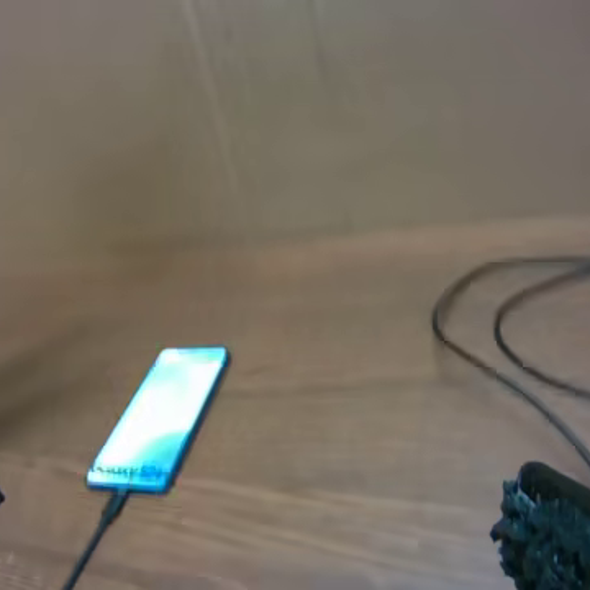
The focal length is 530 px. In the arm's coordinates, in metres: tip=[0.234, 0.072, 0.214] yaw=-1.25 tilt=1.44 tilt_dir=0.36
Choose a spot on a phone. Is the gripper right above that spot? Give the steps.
Phone: pixel (146, 448)
Going straight down, the gripper lands: below the image
Offset right in the image ≈ -0.147 m
Offset up in the image ≈ 0.229 m
Image right, in the arm's axes = (cos(yaw), sin(yaw)) = (cos(-1.25), sin(-1.25)) = (0.315, -0.949)
Image up, in the arm's axes = (-sin(yaw), cos(yaw)) = (0.949, 0.315)
Move = offset right · image right + offset up · image up = -0.147 · (0.315, -0.949) + 0.229 · (0.949, 0.315) = (0.171, 0.212) m
New position = tip + move = (0.234, 0.072) + (0.171, 0.212) = (0.405, 0.284) m
Distance to move = √(0.171² + 0.212²) = 0.272 m
Lined up (within 0.02 m)? 0.272 ≥ 0.02, so no
